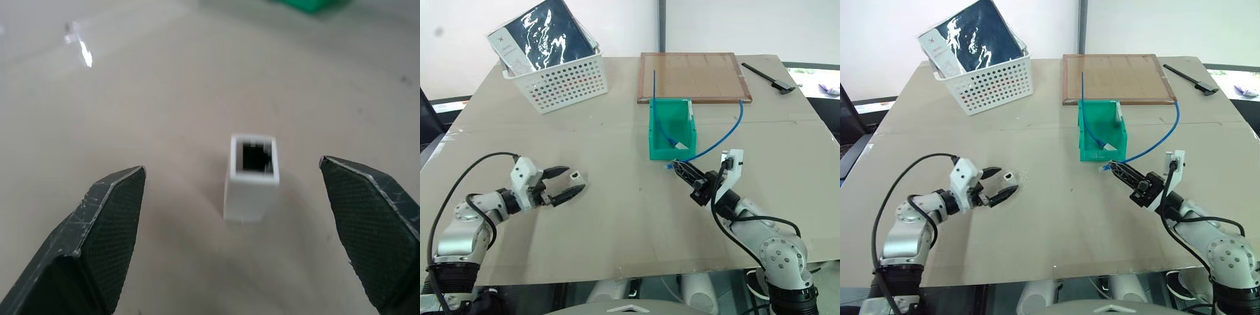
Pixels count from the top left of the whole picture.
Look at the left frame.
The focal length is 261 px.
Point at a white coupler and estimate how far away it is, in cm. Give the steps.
Position in the image: (252, 173)
Edges: (226, 177), (278, 180)
Size in pixels = √((278 - 226)² + (180 - 177)²) = 52 px
Actual size ≈ 1.7 cm
Distance from the camera = focal length × actual size / size in pixels = 261 × 1.7 / 52 = 8.5 cm
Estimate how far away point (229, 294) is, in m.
0.090
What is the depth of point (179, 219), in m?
0.105
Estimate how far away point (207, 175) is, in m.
0.119
